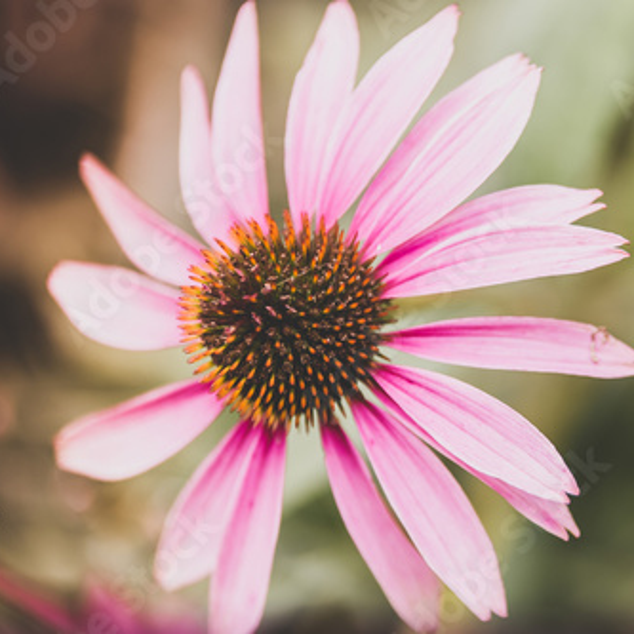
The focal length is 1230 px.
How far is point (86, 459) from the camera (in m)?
0.19
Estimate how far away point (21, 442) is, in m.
0.21
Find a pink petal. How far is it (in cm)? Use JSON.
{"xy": [522, 345], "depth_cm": 17.4}
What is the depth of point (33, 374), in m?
0.22
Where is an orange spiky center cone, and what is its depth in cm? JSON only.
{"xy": [284, 320], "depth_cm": 18.3}
